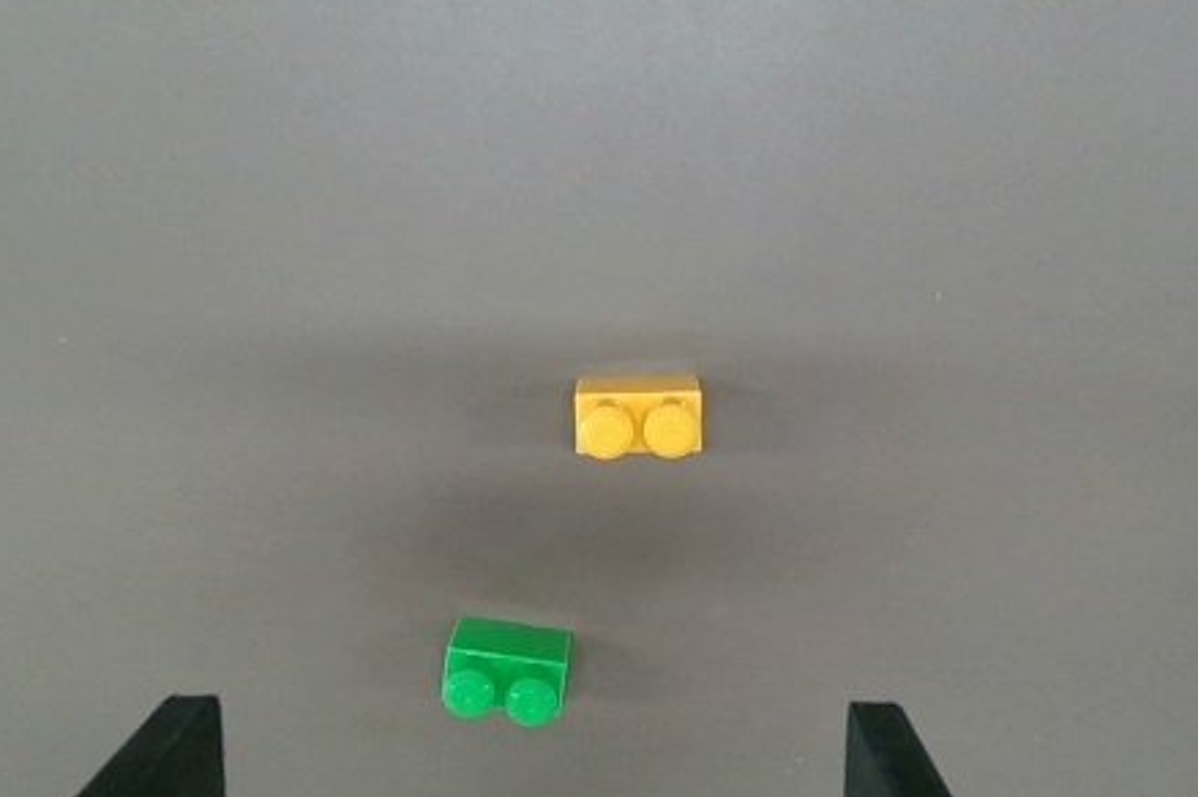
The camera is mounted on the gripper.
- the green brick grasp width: 4.4 centimetres.
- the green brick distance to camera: 53.3 centimetres.
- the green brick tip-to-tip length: 6.2 centimetres.
